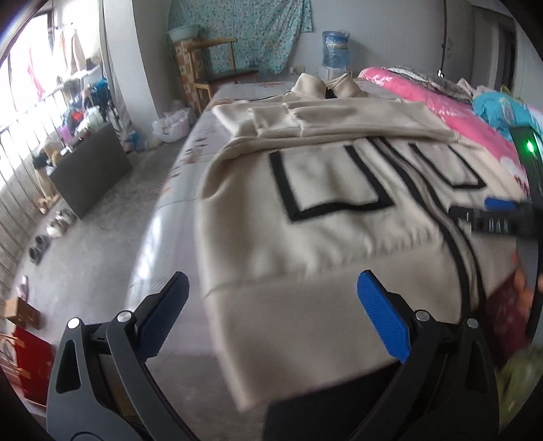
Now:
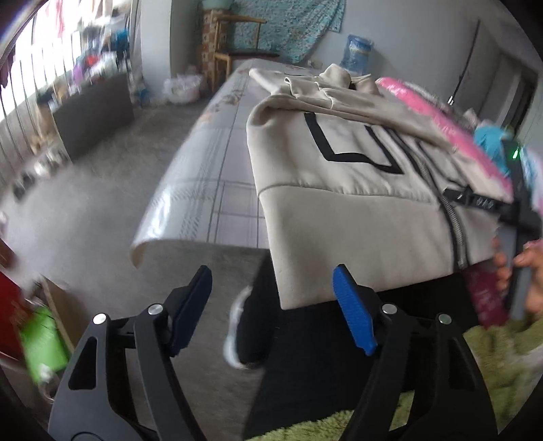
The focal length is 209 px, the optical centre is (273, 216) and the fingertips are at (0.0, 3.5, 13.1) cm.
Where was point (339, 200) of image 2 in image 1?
[297, 291]
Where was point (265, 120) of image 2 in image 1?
[219, 183]
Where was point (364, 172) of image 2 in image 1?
[338, 229]
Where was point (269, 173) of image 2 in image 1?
[212, 272]
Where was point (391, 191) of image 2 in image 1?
[372, 250]
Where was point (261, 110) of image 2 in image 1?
[214, 170]
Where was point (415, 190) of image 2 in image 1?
[409, 228]
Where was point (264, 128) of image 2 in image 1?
[215, 199]
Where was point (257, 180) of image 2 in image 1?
[202, 281]
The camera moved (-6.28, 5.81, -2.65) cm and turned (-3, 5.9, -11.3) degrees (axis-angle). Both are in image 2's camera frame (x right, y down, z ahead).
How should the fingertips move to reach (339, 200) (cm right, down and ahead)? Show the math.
In image 1: (297, 291)
Lens distortion: small
Corrected for the turn = (297, 291) rotated by (3, -5.9, 11.3) degrees = (262, 280)
Shift in y = 280 - 200 = 80 px
Pixels from centre = 280 - 216 = 64 px
Depth = (focal length × move down - pixels from centre × move ahead) / shift = (209 × 5.81 - 64 × (-2.65)) / 80 = (1214.29 - (-169.6)) / 80 = 1383.89 / 80 = 17.3 cm
Right of the camera ≈ 5.7 cm
Down from the camera ≈ -1.3 cm
Offset = (right, down, depth) - fingertips = (5.7, -1.3, 17.3) - (0.0, 3.5, 13.1) = (5.7, -4.8, 4.2) cm
Between the fingers? no
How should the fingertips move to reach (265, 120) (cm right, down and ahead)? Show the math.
In image 1: (219, 183)
Lens distortion: small
Corrected for the turn = (219, 183) rotated by (3, -5.9, 11.3) degrees = (204, 158)
Shift in x = 204 - 265 = -61 px
Pixels from centre = 204 - 273 = -69 px
Depth = (focal length × move right - pixels from centre × move ahead) / shift = (209 × (-6.28) - (-69) × (-2.65)) / (-61) = (-1312.52 - 182.85) / (-61) = -1495.37 / (-61) = 24.5 cm
Right of the camera ≈ -0.9 cm
Down from the camera ≈ -12.1 cm
Offset = (right, down, depth) - fingertips = (-0.9, -12.1, 24.5) - (0.0, 3.5, 13.1) = (-0.9, -15.6, 11.4) cm
Between the fingers? no
